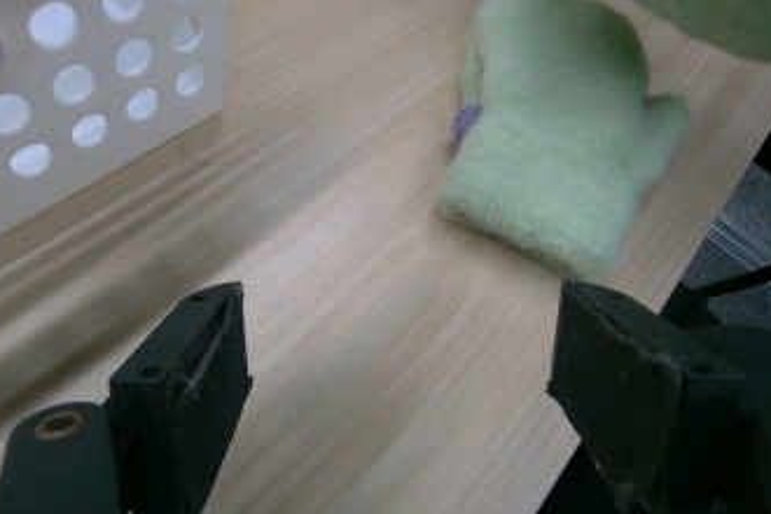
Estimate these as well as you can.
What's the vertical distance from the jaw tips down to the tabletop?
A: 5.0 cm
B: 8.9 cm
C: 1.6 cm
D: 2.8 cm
D
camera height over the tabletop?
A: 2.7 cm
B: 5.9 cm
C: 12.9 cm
C
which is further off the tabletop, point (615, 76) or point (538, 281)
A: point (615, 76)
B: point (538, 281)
A
